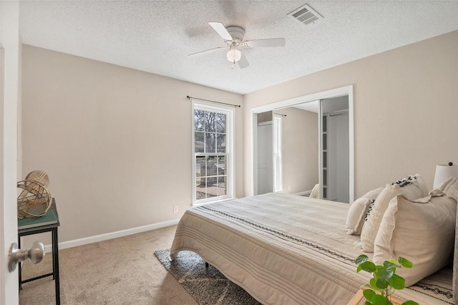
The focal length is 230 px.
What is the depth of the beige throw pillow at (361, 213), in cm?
175.2
